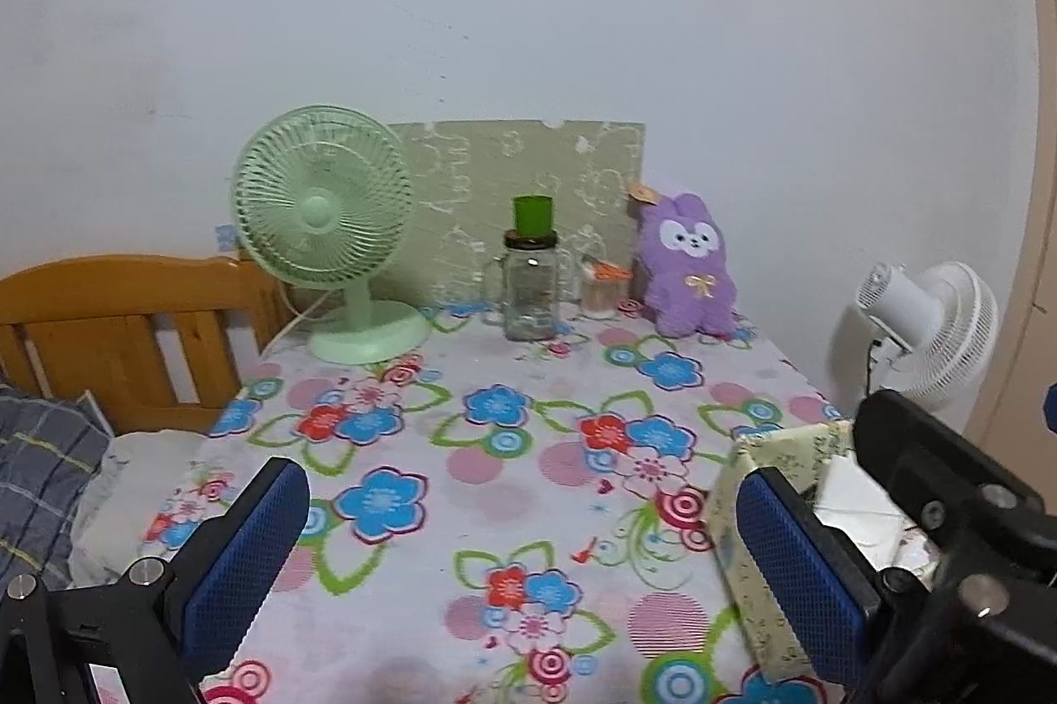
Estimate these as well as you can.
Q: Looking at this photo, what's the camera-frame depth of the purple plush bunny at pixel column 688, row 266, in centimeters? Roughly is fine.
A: About 69 centimeters.
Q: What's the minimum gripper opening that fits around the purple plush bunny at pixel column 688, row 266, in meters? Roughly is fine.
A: Best guess: 0.14 meters.
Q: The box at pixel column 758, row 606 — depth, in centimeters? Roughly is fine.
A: Roughly 26 centimeters from the viewpoint.
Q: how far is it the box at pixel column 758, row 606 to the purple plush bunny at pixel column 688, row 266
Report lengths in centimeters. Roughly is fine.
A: Roughly 51 centimeters in a straight line.
